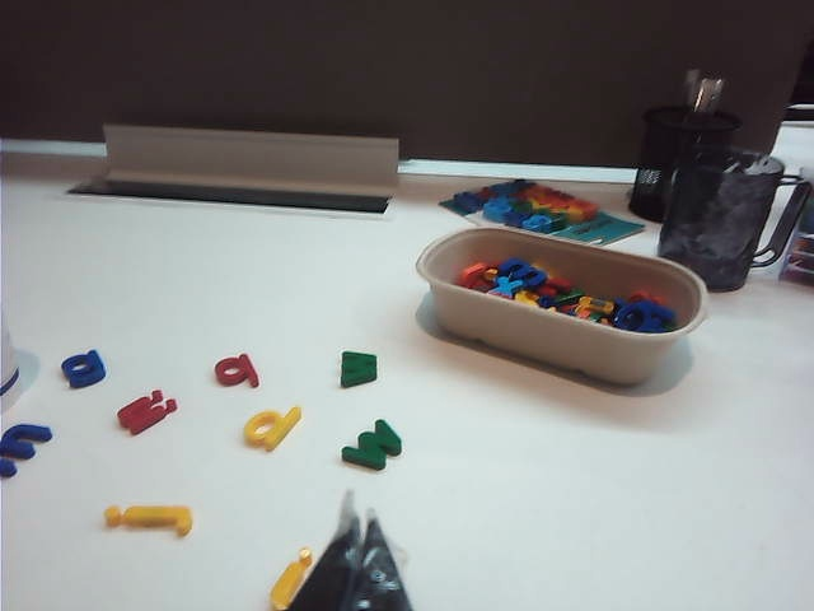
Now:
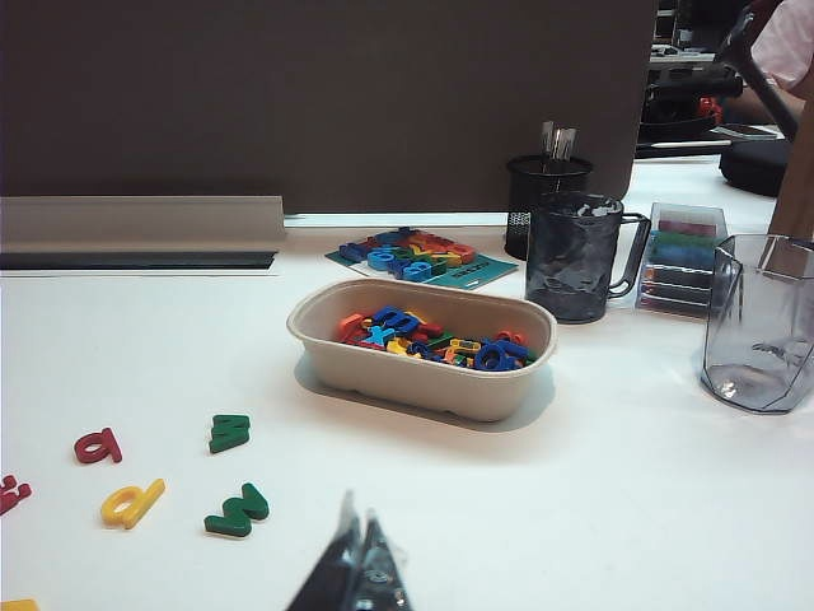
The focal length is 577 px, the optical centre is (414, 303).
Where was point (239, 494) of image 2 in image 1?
[373, 429]
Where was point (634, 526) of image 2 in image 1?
[788, 508]
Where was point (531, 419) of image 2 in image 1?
[667, 386]
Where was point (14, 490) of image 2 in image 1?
[162, 404]
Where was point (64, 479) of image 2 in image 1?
[206, 398]
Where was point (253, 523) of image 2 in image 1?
[388, 458]
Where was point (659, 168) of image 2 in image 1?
[802, 132]
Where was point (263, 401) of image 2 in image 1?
[388, 342]
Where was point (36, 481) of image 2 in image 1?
[181, 398]
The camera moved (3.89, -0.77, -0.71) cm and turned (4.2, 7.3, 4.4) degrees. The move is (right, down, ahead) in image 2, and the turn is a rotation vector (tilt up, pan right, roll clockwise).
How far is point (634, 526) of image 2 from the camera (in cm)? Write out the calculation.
Same point in image 1: (788, 508)
Lens distortion: small
Without the rotation = (788, 508) rotated by (-4.2, -7.3, -4.4) degrees = (714, 515)
Disparity in x = 714 − 634 = 80 px
Pixels from centre = 714 − 414 = 300 px
Depth = (focal length × move right − pixels from centre × move ahead) ÷ disparity = (577 × 3.89 − 300 × (-0.71)) ÷ 80 = (2244.53 − (-213)) ÷ 80 = 2457.53 ÷ 80 = 30.7 cm
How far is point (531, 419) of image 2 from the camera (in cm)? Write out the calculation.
Same point in image 1: (667, 386)
Lens distortion: small
Without the rotation = (667, 386) rotated by (-4.2, -7.3, -4.4) degrees = (593, 408)
Disparity in x = 593 − 531 = 62 px
Pixels from centre = 593 − 414 = 179 px
Depth = (focal length × move right − pixels from centre × move ahead) ÷ disparity = (577 × 3.89 − 179 × (-0.71)) ÷ 62 = (2244.53 − (-127.09)) ÷ 62 = 2371.62 ÷ 62 = 38.3 cm
